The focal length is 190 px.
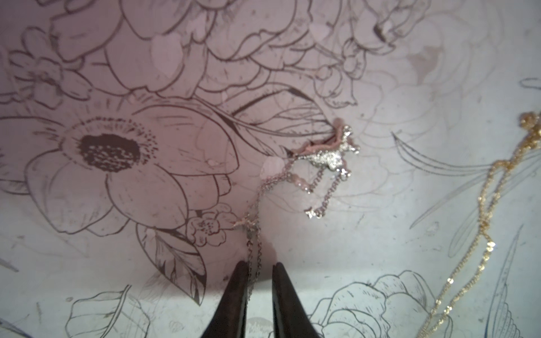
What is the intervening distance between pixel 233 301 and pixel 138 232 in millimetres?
51

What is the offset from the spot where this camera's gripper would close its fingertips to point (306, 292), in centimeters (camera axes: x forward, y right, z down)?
(0.8, 2.5, 1.4)

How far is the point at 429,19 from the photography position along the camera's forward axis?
2.72 inches

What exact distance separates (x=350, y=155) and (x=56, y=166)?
12.0 cm

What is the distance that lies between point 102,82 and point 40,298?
106 millimetres

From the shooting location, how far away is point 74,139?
0.073m

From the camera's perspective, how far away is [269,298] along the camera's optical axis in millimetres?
103

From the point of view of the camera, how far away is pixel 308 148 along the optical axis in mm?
80

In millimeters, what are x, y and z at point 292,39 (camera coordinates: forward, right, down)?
(68, 11, -42)

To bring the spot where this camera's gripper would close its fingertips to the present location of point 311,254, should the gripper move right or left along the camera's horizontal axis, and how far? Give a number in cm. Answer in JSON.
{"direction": "right", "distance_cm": 2.5}

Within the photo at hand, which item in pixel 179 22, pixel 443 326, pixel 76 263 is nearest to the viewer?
pixel 179 22

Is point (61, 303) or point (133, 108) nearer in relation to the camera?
point (133, 108)

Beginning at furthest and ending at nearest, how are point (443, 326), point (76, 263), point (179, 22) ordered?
1. point (443, 326)
2. point (76, 263)
3. point (179, 22)

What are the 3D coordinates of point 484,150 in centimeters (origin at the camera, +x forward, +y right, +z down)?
(8.6, 10.1, -0.6)

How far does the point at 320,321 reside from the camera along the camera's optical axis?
0.363ft

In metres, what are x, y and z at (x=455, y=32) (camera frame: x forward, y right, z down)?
(0.071, 0.073, -0.047)

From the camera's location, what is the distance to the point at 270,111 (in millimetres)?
75

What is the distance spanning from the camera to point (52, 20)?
62 mm

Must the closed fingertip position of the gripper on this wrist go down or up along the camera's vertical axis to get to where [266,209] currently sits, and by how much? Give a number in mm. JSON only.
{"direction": "up", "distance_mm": 32}

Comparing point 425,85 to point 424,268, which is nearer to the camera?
point 425,85

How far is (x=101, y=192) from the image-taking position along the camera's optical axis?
8.0 cm

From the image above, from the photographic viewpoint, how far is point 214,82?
0.230ft

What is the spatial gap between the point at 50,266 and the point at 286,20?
0.467 ft

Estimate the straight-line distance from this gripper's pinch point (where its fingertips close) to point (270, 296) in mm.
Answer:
18

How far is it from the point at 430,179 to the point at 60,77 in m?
0.155

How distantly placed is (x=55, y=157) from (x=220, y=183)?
6.4 cm

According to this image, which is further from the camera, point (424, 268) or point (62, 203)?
point (424, 268)
